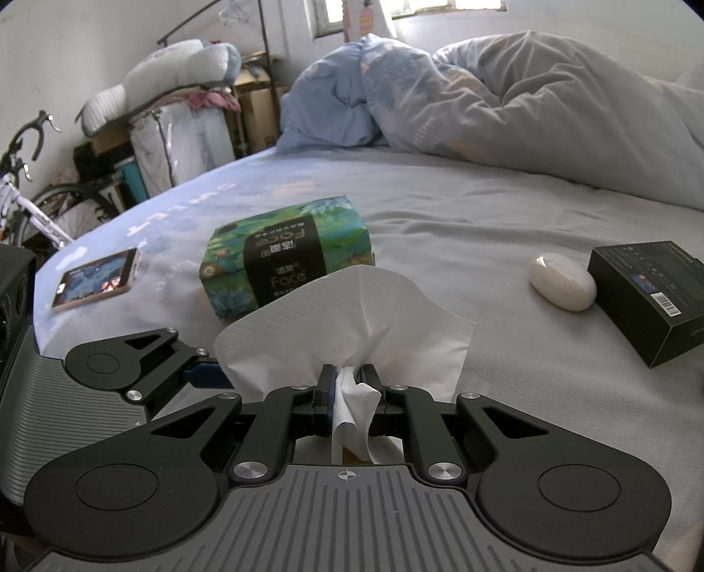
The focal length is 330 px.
Need the closer of the spot at pixel (163, 77) and the spot at pixel (408, 109) to the camera. Reply in plain English.
Answer: Going with the spot at pixel (408, 109).
What's the spatial distance between the spot at pixel (408, 109) and the spot at pixel (515, 399)? Reply in plain English.
Answer: I'd say 60.0 cm.
Check whether the distance from the camera to the spot at pixel (486, 82) exceeds 120 cm.
Answer: No.
How far apart, point to point, are the spot at pixel (99, 115) and the spot at pixel (163, 77)? Reply in plain English.
Answer: 28.9 cm or so.
How much distance lies between the spot at pixel (439, 112) and the spot at pixel (350, 35), point to point? Reply in plain English.
Answer: Roughly 84.2 cm.
Is the spot at pixel (350, 35) at a shallower depth than the spot at pixel (515, 399)?
Answer: No.
Tell me how far into the scene the spot at pixel (439, 112) sits, measured from the camera. Reply in plain English.
Answer: 52.0 cm from the camera.
Quick one: depth of the spot at pixel (99, 115)? Reply in plain English.
Answer: 83.1 cm, roughly.
